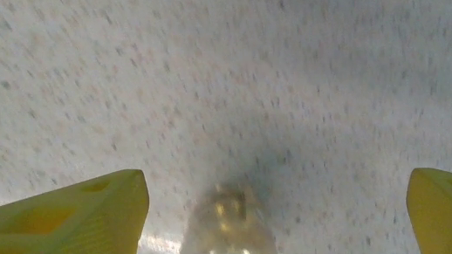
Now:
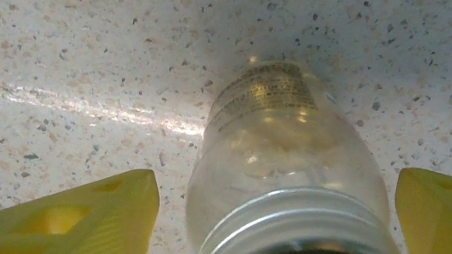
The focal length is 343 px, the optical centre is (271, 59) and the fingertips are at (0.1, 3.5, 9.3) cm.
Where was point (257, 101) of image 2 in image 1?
[217, 215]
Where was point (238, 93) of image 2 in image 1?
[206, 210]
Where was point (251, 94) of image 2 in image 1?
[214, 211]
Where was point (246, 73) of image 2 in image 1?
[212, 197]
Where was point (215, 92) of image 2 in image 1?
[192, 210]
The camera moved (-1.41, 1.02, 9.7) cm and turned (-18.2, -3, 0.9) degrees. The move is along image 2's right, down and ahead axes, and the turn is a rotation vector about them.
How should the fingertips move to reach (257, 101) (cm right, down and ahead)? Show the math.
In image 1: (217, 215)
Lens distortion: small, but there's too little parallax to triangulate reliably
Depth ~ 10.7 cm
Right of the camera = (x - centre x) * depth / focal length = (257 - 271) * 10.7 / 343 = -0.4 cm
Down from the camera = (y - centre y) * depth / focal length = (101 - 59) * 10.7 / 343 = 1.3 cm
Offset = (right, down, depth) - fingertips = (-0.4, 1.3, 10.7) - (0.1, 3.5, 9.3) = (-0.5, -2.2, 1.4) cm
If I closed now, would that point be between the fingertips? no
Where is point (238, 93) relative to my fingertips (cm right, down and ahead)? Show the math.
In image 1: (206, 210)
Lens distortion: small
With the camera's turn undone = (206, 210) rotated by (18.2, 3, -0.9) degrees = (230, 92)
Shift in x = 230 - 238 = -8 px, too small to triangulate
Depth ~ 11.7 cm
Right of the camera = (x - centre x) * depth / focal length = (238 - 271) * 11.7 / 343 = -1.1 cm
Down from the camera = (y - centre y) * depth / focal length = (93 - 59) * 11.7 / 343 = 1.2 cm
Offset = (right, down, depth) - fingertips = (-1.1, 1.2, 11.7) - (0.1, 3.5, 9.3) = (-1.2, -2.3, 2.4) cm
If I closed now, would that point be between the fingertips? no
